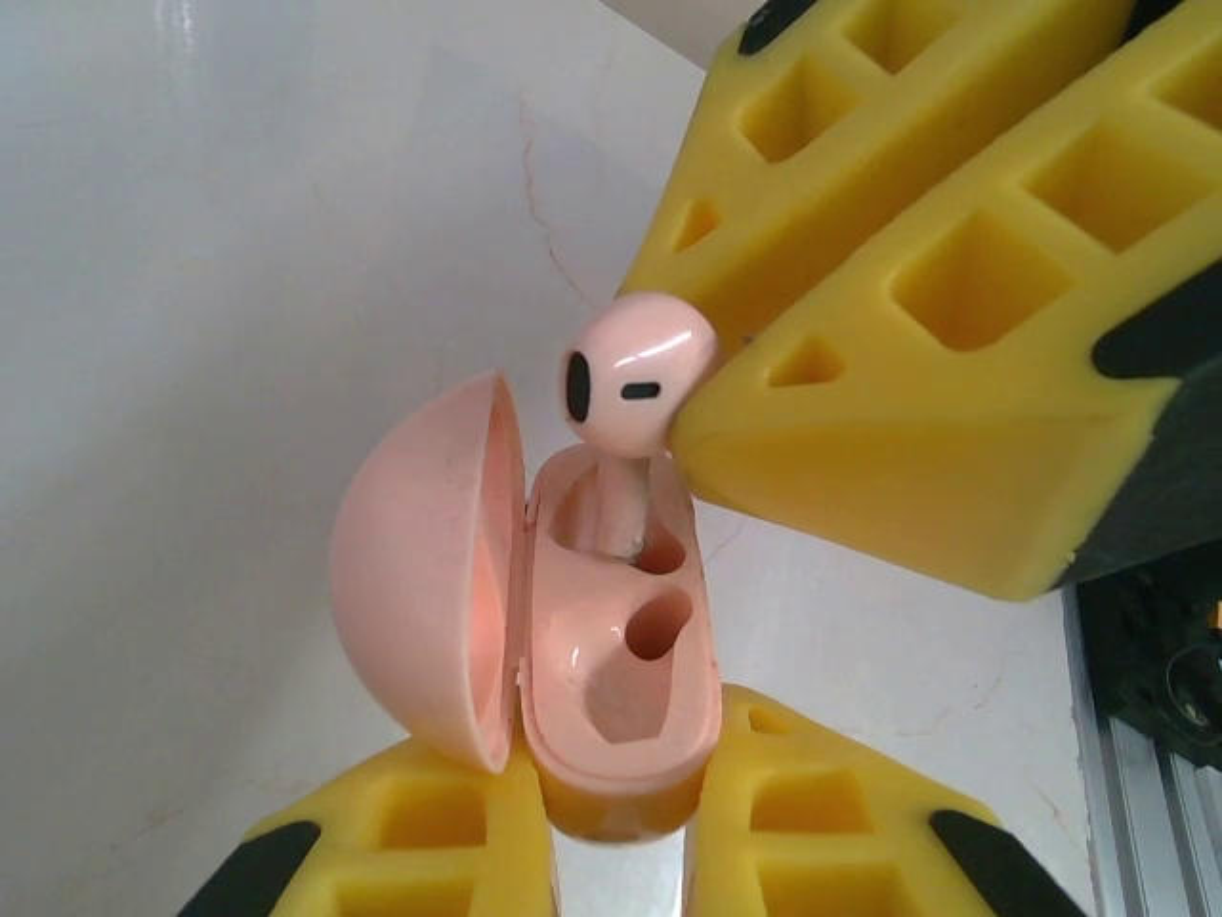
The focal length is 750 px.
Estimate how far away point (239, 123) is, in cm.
29.0
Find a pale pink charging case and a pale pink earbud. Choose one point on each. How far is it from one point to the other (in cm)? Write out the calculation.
Pale pink charging case: at (464, 597), depth ~ 6.5 cm
Pale pink earbud: at (646, 352), depth ~ 6.7 cm
Gap across the image ~ 2.7 cm
Depth gap = 6.7 - 6.5 = 0.2 cm
Distance = sqrt(gap across the image**2 + depth gap**2) = sqrt(2.7**2 + 0.2**2) = 2.7 cm
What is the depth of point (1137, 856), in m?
0.26
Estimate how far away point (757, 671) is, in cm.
23.8
